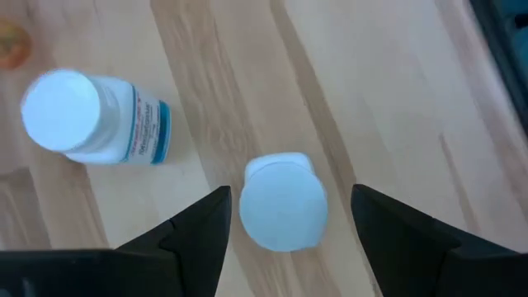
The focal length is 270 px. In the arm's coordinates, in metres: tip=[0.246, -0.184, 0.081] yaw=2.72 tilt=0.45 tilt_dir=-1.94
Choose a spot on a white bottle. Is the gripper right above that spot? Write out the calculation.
White bottle: pixel (94, 120)
Spot straight below the gripper: (290, 197)
Gap right in the image ≈ -0.090 m
Gap up in the image ≈ 0.035 m
Image right, in the arm's axes = (cos(yaw), sin(yaw)) = (cos(2.72), sin(2.72)) = (-0.912, 0.409)
Image up, in the arm's axes = (-sin(yaw), cos(yaw)) = (-0.409, -0.912)
Move = gap right × image right + gap up × image up = -0.090 × (-0.912, 0.409) + 0.035 × (-0.409, -0.912) = (0.068, -0.069) m
New position = tip + move = (0.246, -0.184) + (0.068, -0.069) = (0.314, -0.253) m
Distance to move = √(0.068² + (-0.069)²) = 0.097 m
Lined up (within 0.02 m)? 0.097 ≥ 0.02, so no
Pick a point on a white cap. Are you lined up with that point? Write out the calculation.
White cap: pixel (61, 106)
Spot straight below the gripper: (290, 197)
Gap right in the image ≈ -0.107 m
Gap up in the image ≈ 0.042 m
Image right, in the arm's axes = (cos(yaw), sin(yaw)) = (cos(2.72), sin(2.72)) = (-0.912, 0.409)
Image up, in the arm's axes = (-sin(yaw), cos(yaw)) = (-0.409, -0.912)
Move = gap right × image right + gap up × image up = -0.107 × (-0.912, 0.409) + 0.042 × (-0.409, -0.912) = (0.080, -0.082) m
New position = tip + move = (0.246, -0.184) + (0.080, -0.082) = (0.326, -0.266) m
Distance to move = √(0.080² + (-0.082)²) = 0.115 m
Lined up (within 0.02 m)? 0.115 ≥ 0.02, so no
